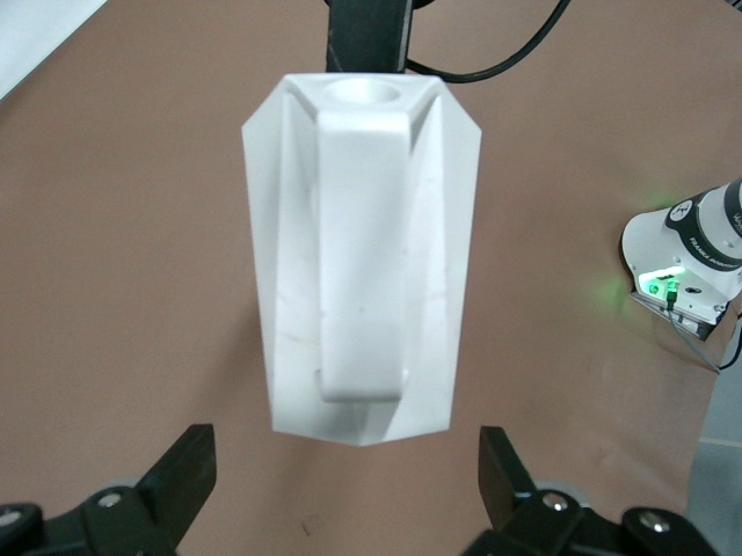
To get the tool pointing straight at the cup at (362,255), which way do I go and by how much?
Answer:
0.006 metres to the right; 0.073 metres up.
